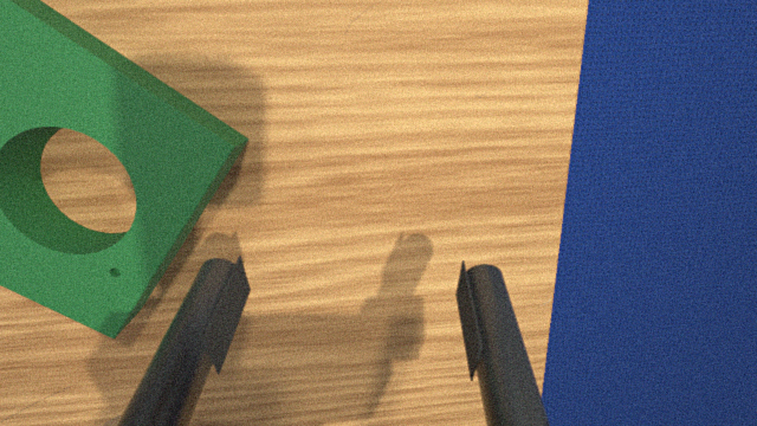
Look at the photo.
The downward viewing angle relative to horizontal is 71 degrees.
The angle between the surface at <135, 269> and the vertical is 90 degrees.
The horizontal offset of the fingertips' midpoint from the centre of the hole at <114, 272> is 95 mm.
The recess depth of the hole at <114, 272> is 3 mm.
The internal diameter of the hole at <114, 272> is 4 mm.
